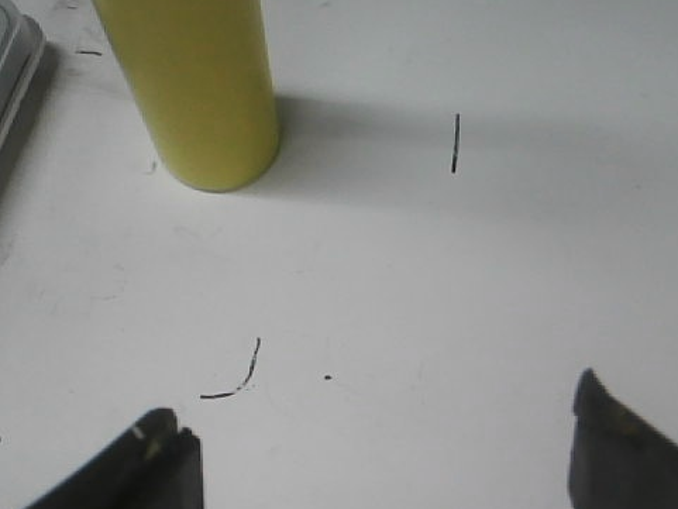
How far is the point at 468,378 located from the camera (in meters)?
0.310

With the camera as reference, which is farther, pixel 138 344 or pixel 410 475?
pixel 138 344

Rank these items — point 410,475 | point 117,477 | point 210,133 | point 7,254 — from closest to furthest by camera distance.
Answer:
point 117,477 → point 410,475 → point 210,133 → point 7,254

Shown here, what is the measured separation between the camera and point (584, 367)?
312 mm

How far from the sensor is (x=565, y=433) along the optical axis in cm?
29.8

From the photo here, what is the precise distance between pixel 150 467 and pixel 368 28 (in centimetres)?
35.0

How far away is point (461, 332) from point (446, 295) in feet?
0.064

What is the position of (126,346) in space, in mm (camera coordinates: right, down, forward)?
(-96, 42, 319)

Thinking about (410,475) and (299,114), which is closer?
(410,475)

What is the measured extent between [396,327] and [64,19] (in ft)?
0.861

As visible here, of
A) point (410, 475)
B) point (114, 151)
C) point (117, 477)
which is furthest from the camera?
point (114, 151)

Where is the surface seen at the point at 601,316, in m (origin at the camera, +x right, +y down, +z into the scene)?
(0.123, 0.029, 0.322)

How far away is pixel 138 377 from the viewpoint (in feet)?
1.027

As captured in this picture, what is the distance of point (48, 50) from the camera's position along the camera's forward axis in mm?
397

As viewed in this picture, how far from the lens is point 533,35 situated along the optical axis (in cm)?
40.0

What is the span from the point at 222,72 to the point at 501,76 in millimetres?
175

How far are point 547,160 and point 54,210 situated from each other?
25.2cm

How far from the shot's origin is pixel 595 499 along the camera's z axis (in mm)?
102

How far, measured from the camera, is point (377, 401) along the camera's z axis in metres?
0.307

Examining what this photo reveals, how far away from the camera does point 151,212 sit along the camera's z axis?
0.351m

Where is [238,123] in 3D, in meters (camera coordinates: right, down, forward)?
(-0.045, -0.059, 0.315)

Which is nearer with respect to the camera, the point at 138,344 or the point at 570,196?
the point at 138,344

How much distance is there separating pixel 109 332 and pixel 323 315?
0.098 metres
